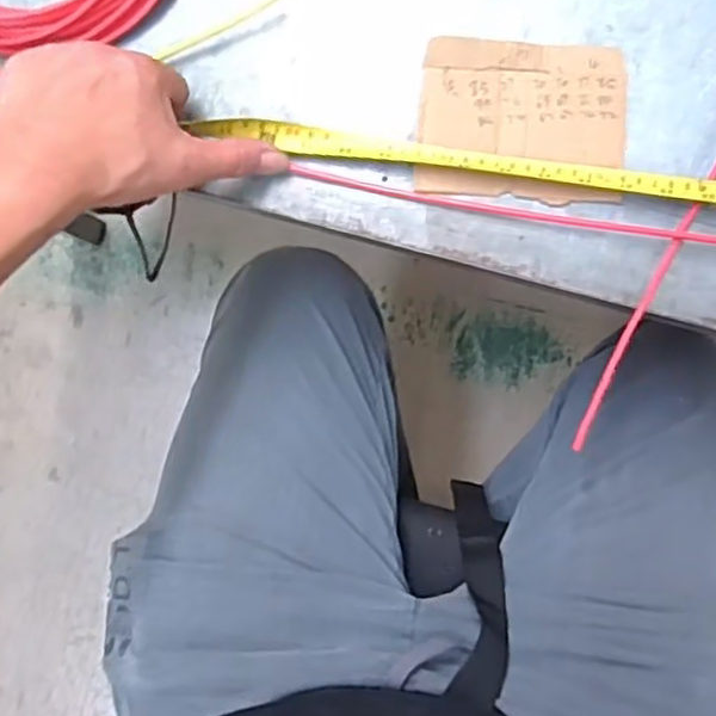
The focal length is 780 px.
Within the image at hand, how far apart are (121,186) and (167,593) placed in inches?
11.07

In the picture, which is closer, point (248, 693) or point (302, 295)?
point (248, 693)

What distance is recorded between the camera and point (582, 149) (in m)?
0.484

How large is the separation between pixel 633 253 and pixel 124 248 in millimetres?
853

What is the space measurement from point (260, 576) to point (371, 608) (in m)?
0.081

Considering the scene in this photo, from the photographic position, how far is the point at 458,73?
0.498 m

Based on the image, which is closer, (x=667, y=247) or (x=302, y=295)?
(x=667, y=247)

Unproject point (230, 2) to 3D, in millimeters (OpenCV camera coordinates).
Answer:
(-82, -237, 522)

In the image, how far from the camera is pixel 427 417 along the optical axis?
3.603ft

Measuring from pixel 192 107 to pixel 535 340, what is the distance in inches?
27.08

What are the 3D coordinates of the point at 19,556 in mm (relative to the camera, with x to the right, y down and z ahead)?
(-447, 264, 1132)

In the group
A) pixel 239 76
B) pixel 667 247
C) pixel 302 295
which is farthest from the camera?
pixel 302 295

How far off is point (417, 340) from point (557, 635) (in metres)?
0.612

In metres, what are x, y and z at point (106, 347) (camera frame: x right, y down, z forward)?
(-0.346, -0.017, 1.153)

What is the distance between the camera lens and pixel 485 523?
651mm

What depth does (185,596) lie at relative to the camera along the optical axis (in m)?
0.555

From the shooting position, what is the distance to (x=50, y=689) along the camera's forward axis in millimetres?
1104

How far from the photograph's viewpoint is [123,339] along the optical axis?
1153 mm

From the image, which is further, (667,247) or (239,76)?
(239,76)

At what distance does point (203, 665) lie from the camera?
544 mm

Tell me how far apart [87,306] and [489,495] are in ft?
2.284

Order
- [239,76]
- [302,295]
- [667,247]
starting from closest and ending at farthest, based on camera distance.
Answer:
[667,247], [239,76], [302,295]

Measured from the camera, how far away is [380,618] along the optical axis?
566 mm
